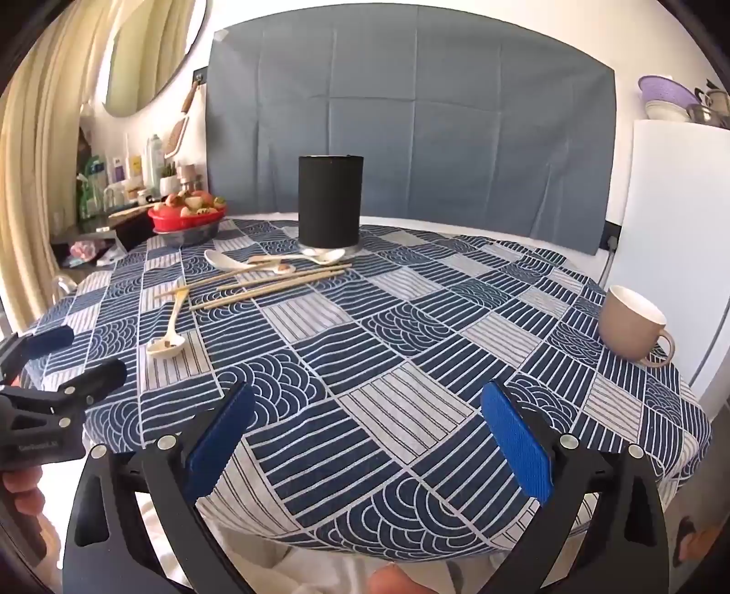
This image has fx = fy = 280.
Does the camera see the spot at pixel <451, 410> from a shorter distance than the spot at pixel <329, 172>? Yes or no?

Yes

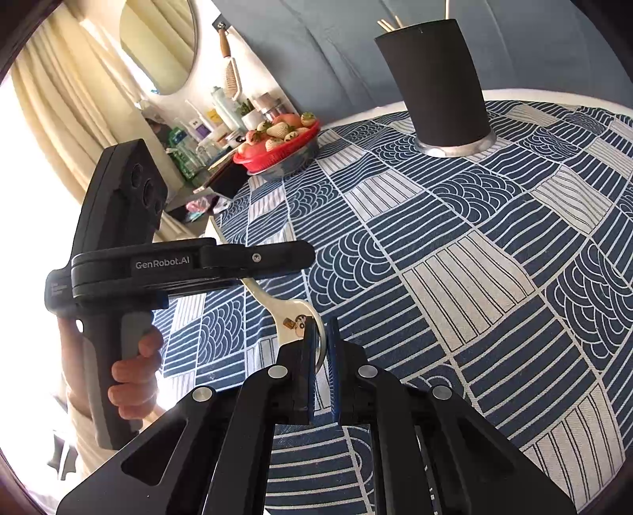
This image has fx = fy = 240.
Does the camera see the spot at pixel <335, 176> from a shorter distance than the spot at pixel <465, 388>? Yes or no?

No

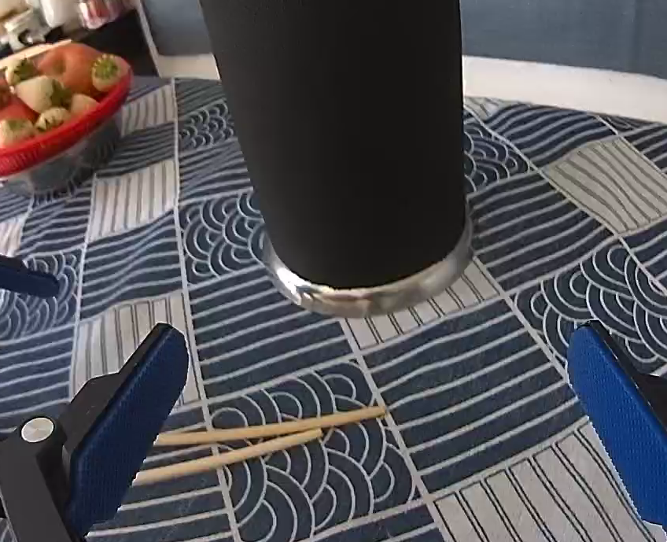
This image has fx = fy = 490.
Does the camera see the spot at pixel <451, 175> from a shorter distance than the spot at pixel <234, 508>? Yes or no?

No

